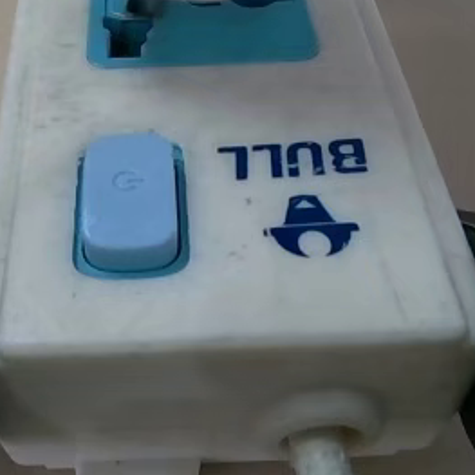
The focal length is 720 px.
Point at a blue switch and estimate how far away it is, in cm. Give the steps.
Position in the image: (129, 188)
Edges: (78, 203), (177, 203)
Apparent size = 177 - 78 = 99 px
Real size ≈ 1.1 cm
Distance = focal length · real size / apparent size = 720 · 1.1 / 99 = 8.0 cm
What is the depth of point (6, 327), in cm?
7.1
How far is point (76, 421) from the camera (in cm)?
7.7
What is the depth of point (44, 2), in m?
0.11
